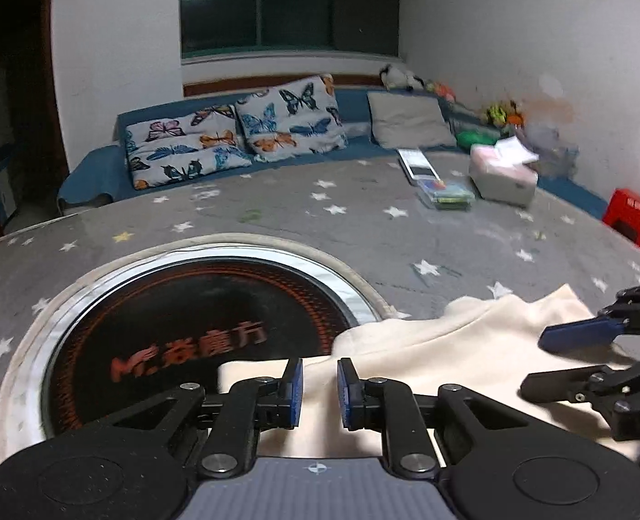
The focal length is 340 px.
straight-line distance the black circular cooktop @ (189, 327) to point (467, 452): 22cm
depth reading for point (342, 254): 31cm
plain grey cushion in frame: yes
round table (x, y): (363, 217)
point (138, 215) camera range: 40cm
